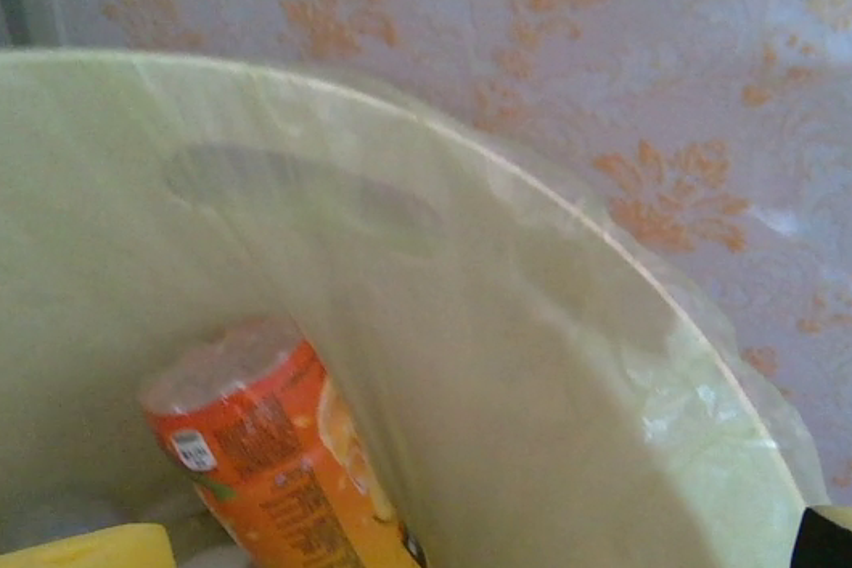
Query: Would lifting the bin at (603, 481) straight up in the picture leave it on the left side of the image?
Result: no
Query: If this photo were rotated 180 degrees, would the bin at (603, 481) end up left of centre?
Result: yes
